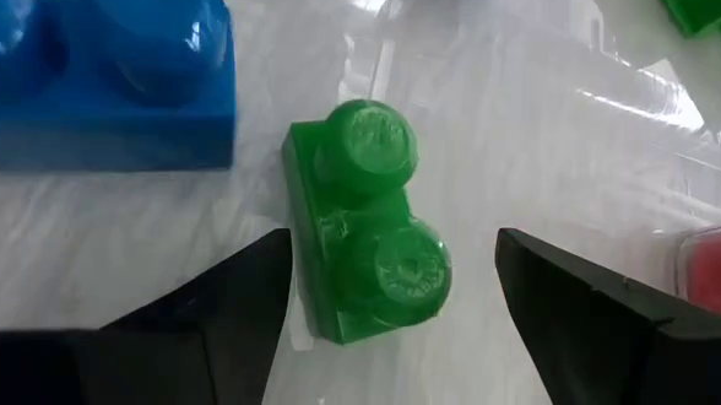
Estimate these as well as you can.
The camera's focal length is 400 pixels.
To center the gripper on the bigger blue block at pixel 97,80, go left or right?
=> Should be left.
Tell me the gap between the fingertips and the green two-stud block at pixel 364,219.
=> The gap is 1.3 cm.
